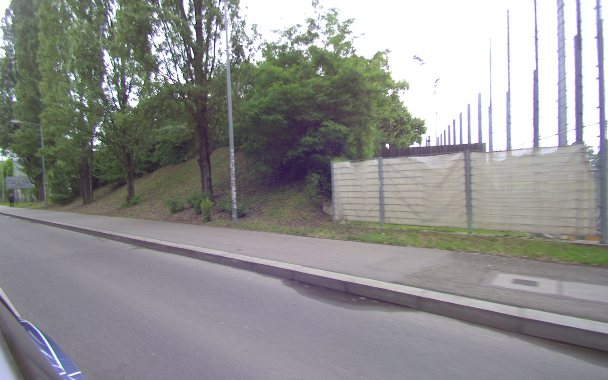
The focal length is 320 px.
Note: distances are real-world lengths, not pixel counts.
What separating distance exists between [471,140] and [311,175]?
9985 millimetres

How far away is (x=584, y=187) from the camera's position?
22.5 feet

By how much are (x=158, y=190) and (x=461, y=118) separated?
2201 centimetres

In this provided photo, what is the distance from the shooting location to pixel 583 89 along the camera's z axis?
7.15 meters

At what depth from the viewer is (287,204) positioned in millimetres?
13716

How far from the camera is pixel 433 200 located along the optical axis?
29.5 ft

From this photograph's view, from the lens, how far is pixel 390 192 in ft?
31.9

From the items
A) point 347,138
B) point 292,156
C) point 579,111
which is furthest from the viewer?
point 347,138

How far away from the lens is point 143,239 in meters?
9.12

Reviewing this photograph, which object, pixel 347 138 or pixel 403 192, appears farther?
pixel 347 138

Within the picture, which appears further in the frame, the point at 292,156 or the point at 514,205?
the point at 292,156

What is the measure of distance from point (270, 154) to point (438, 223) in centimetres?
867

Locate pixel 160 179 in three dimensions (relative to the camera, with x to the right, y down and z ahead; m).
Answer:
(-11.85, -0.80, 26.90)

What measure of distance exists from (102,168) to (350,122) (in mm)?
30959

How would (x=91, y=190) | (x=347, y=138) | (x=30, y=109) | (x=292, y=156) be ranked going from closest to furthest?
1. (x=292, y=156)
2. (x=347, y=138)
3. (x=91, y=190)
4. (x=30, y=109)

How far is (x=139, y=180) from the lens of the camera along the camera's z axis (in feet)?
97.6

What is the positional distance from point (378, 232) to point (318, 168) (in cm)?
689

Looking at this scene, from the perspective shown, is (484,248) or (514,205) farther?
(514,205)

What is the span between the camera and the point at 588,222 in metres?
6.84

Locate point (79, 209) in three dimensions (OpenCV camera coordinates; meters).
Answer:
(-19.37, 1.73, 27.83)

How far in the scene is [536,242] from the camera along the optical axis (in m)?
6.70

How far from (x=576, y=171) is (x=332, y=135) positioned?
324 inches

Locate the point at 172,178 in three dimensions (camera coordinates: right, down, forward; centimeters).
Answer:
(-1021, -85, 2545)
